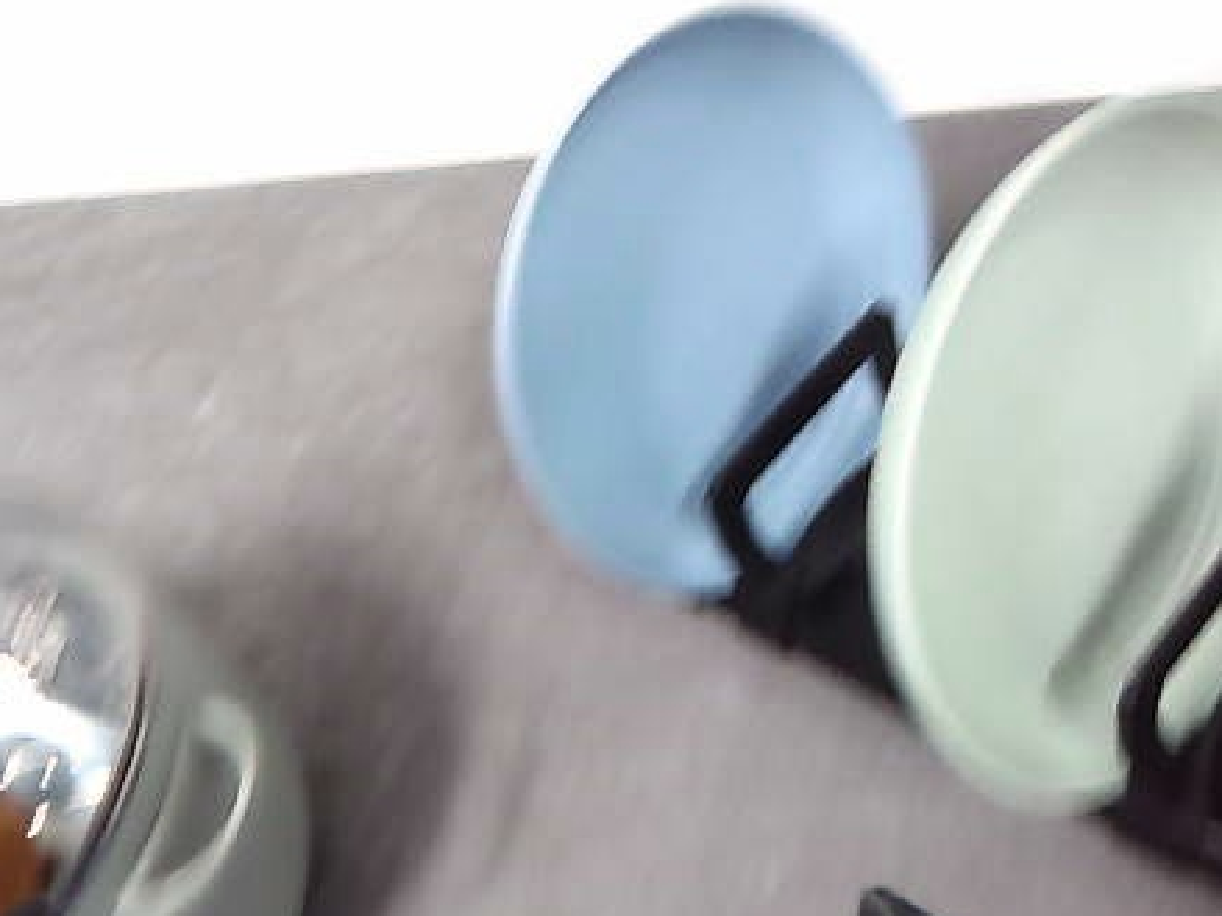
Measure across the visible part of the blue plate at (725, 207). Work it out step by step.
True size ≈ 19.2 cm
Edges: (543, 507), (851, 57)
Size in the image = √((851 − 543)² + (507 − 57)²) = 545 px
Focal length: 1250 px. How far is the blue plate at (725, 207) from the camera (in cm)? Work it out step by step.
Distance = focal length × true size / size in the image = 1250 × 19.2 / 545 = 44.0 cm
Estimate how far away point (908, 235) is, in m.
0.489
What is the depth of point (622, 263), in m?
0.443
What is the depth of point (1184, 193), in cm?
36.9
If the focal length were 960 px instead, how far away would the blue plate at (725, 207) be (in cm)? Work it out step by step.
Distance = focal length × true size / size in the image = 960 × 19.2 / 545 = 33.8 cm
